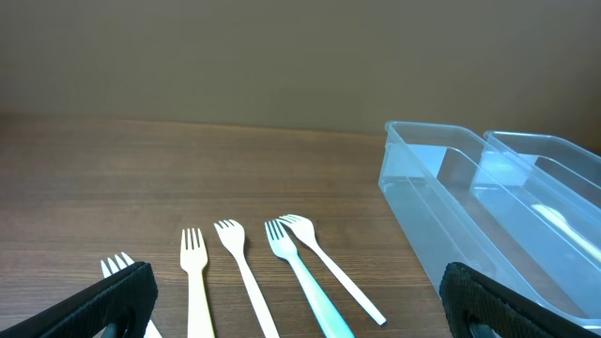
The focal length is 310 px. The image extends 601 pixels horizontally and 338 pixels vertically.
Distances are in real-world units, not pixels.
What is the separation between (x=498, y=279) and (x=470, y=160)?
0.898 ft

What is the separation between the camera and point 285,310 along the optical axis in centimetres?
27.3

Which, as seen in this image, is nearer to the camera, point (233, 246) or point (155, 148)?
point (233, 246)

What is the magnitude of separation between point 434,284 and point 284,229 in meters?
0.172

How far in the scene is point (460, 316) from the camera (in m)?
0.085

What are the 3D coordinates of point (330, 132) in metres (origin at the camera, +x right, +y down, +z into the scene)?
(0.059, -0.078, 0.636)

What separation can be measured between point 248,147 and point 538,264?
17.48 inches

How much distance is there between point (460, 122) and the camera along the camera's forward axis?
656mm

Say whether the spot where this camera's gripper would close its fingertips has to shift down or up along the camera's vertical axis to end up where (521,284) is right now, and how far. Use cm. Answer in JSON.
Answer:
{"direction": "down", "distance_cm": 4.3}

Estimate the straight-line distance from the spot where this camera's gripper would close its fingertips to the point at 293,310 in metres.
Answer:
0.202

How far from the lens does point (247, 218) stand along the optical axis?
1.233 feet

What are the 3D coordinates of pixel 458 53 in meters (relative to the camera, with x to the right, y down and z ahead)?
(0.300, -0.224, 0.577)

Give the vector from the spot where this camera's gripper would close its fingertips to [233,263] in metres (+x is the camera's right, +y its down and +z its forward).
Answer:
(-0.069, 0.062, 0.218)

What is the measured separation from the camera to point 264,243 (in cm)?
34.2

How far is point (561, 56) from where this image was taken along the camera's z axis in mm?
596

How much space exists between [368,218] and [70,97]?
582mm

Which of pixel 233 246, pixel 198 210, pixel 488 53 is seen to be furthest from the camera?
pixel 488 53

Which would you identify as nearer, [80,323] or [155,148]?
[80,323]

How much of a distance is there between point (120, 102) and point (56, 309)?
0.613 m

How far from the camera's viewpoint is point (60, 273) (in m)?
0.280

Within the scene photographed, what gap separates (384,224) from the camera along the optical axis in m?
0.394

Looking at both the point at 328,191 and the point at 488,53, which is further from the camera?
the point at 488,53

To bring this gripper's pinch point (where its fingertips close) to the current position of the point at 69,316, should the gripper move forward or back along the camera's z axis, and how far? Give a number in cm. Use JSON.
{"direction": "back", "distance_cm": 3.3}

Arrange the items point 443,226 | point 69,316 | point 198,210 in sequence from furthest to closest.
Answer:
point 198,210, point 443,226, point 69,316

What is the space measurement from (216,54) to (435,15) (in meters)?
0.398

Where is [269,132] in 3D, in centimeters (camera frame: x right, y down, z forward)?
(-6.2, -7.4, 60.4)

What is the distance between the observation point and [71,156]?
0.455m
